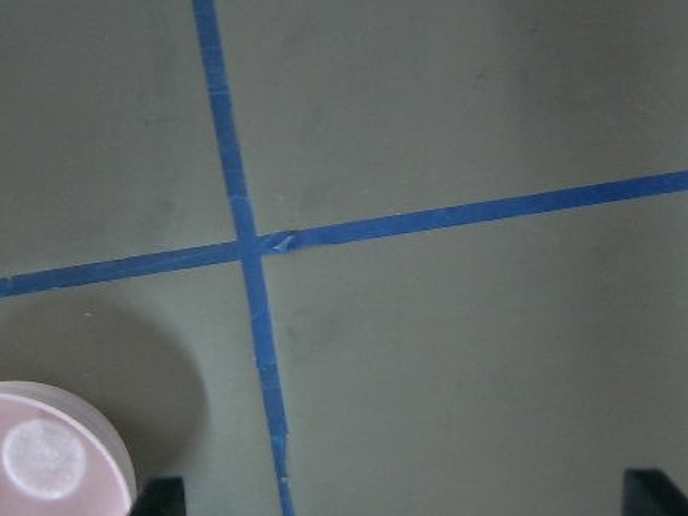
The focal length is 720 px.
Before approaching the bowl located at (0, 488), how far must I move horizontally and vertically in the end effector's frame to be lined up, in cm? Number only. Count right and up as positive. (-19.6, -10.0)
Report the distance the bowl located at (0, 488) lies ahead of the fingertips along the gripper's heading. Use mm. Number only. 206
